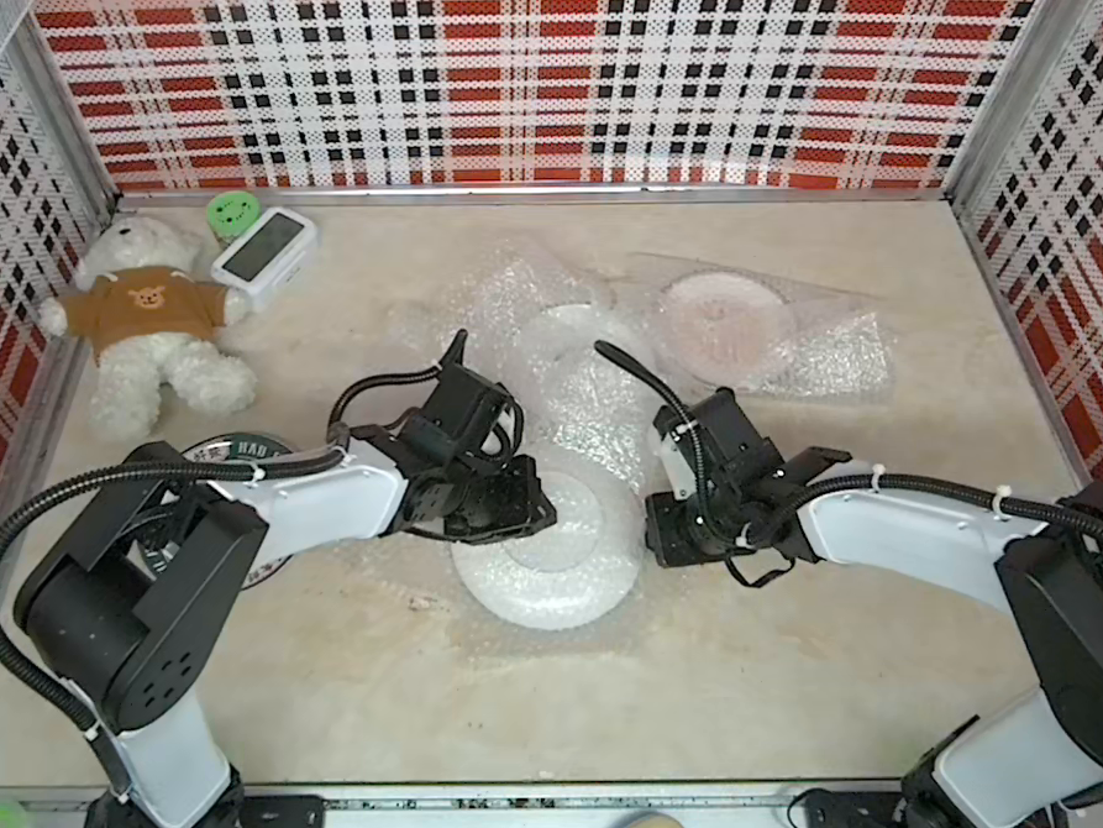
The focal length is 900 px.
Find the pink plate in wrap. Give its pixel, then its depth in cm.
(726, 329), 108.5 cm
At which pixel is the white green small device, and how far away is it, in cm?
(255, 265), 109.5 cm
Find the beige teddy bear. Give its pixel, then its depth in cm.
(157, 321), 101.3 cm
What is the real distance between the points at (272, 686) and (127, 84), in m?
0.734
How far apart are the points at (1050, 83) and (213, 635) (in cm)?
109.6
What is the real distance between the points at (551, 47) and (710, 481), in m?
0.605
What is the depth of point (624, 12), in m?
1.081
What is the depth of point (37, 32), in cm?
106.2
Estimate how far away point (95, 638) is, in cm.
47.0
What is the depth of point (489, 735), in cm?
81.2
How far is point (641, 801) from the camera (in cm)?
78.1
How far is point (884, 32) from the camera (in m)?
1.089
